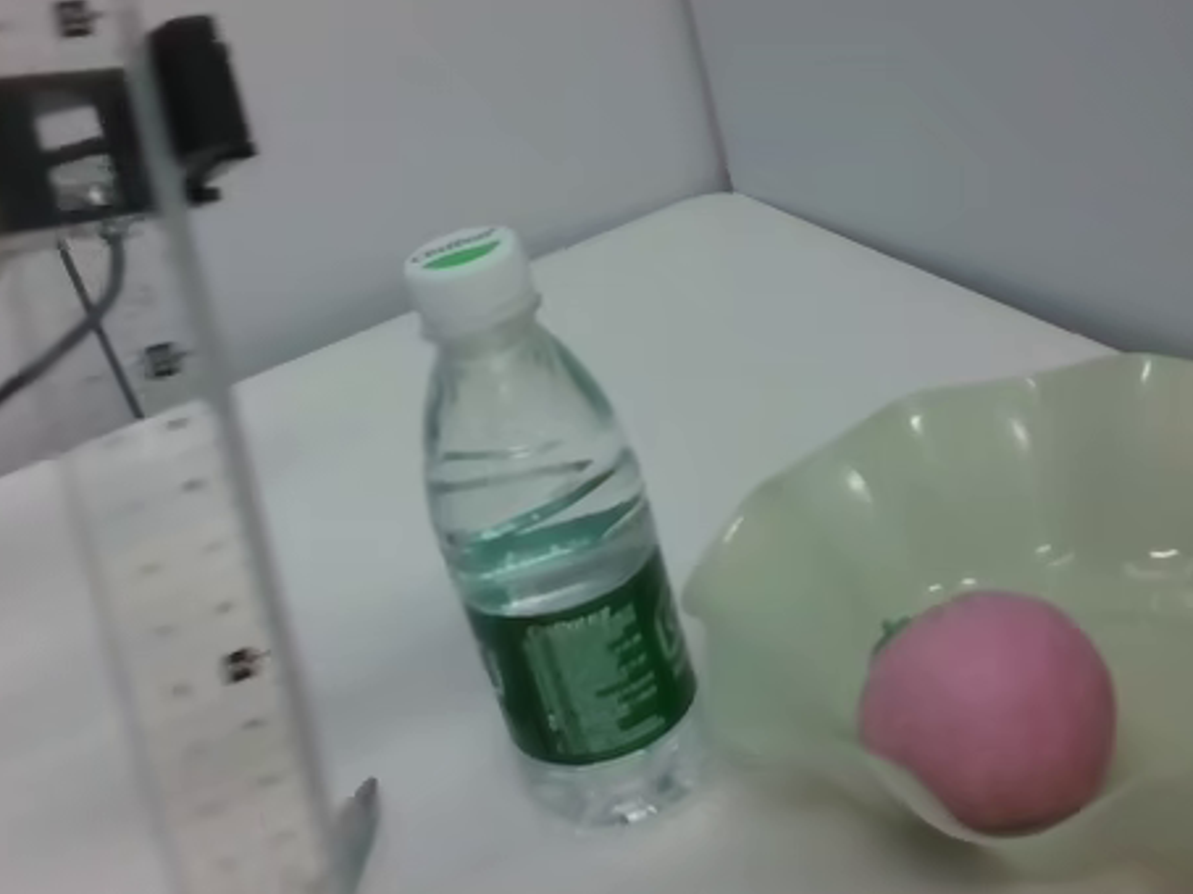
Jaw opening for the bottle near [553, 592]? 6 cm.
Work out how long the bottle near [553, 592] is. 18 cm.
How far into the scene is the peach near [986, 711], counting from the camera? 40 cm.
